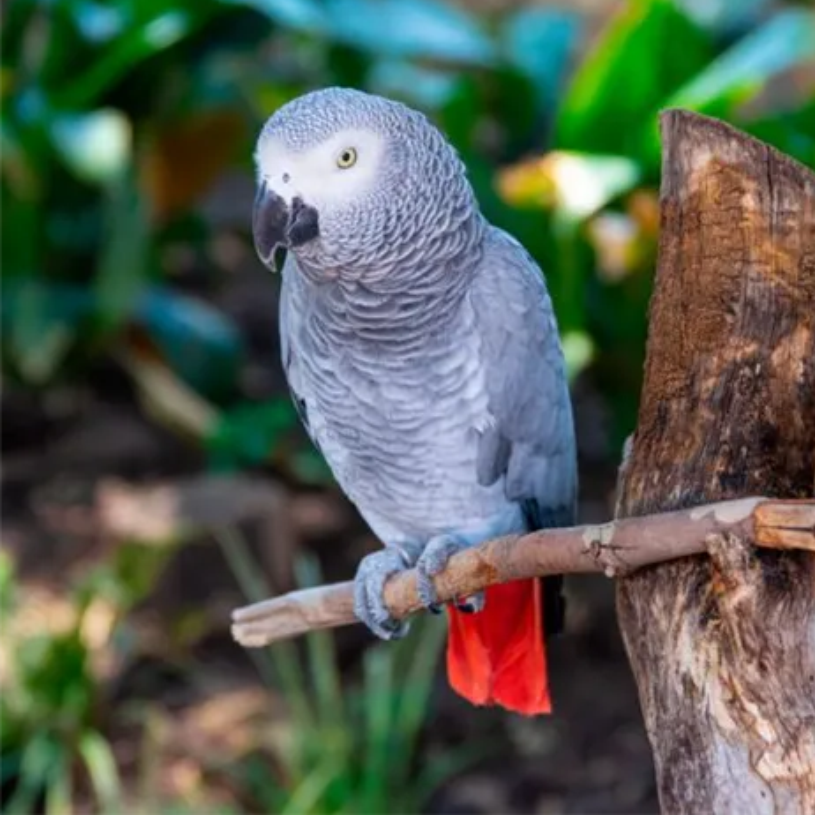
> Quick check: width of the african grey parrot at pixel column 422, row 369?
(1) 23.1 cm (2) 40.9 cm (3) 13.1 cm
(3)
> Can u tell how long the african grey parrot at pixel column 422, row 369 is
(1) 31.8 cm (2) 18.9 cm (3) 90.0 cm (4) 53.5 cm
(1)
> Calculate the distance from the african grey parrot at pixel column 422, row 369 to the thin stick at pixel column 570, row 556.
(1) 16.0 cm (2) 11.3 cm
(1)
